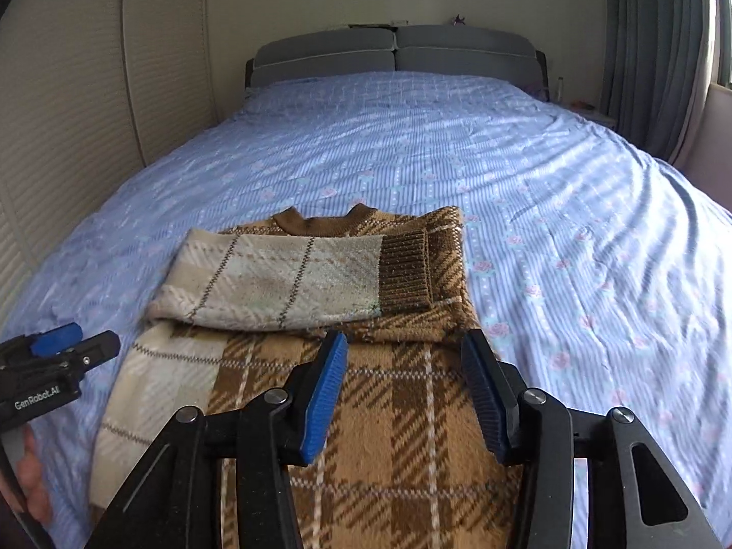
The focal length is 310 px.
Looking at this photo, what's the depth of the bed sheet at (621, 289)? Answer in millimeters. ~305 mm
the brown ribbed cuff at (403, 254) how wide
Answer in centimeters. ~4.7 cm
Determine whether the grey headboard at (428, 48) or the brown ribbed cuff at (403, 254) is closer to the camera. The brown ribbed cuff
